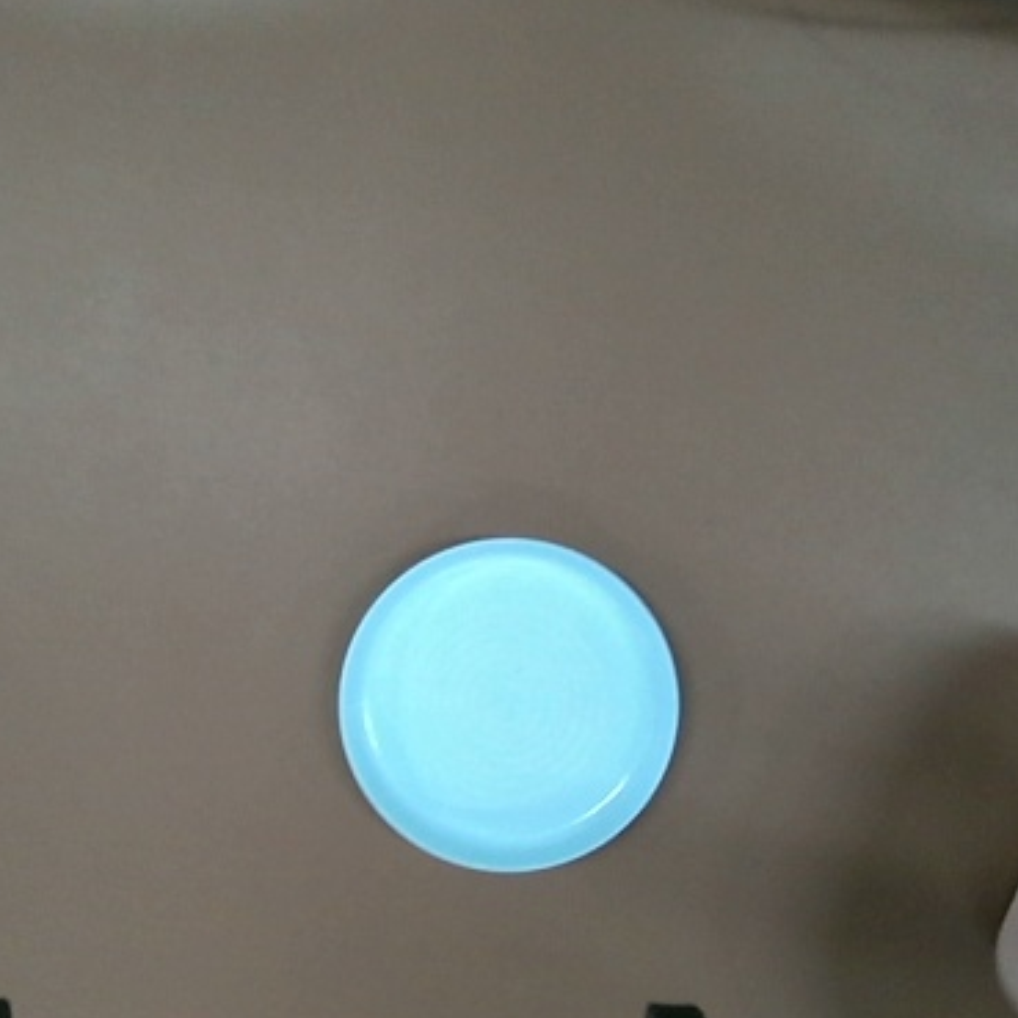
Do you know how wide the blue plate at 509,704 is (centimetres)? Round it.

Probably around 19 cm.

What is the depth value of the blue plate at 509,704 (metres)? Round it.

Maybe 0.60 m.

